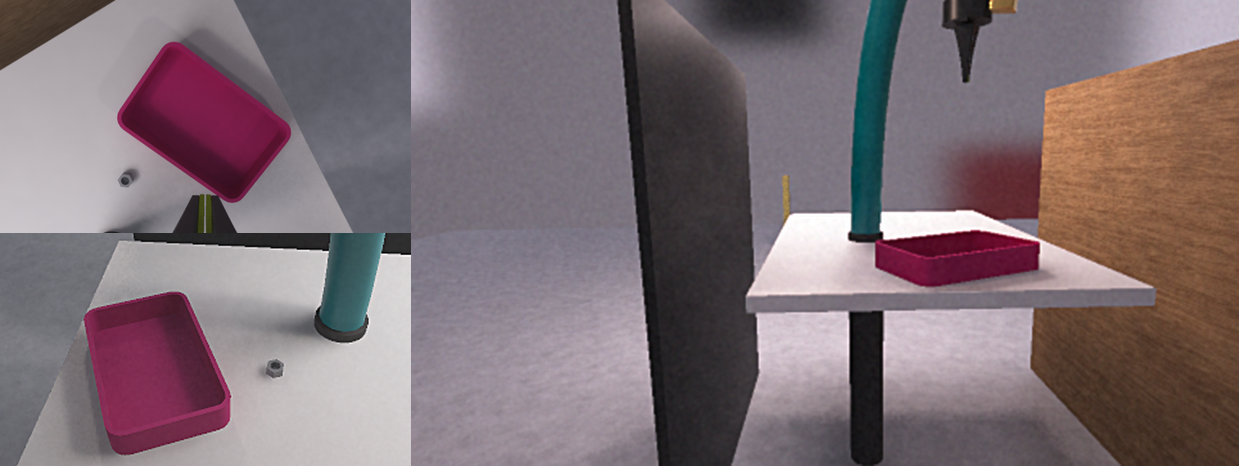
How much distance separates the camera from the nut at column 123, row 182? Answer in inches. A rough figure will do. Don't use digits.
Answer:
Eighteen inches.
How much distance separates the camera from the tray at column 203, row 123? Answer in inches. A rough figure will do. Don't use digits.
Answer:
Seventeen inches.
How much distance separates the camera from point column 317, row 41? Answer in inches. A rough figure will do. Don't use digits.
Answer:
Forty inches.
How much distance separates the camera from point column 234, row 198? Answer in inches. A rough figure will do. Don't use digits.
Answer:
Sixteen inches.
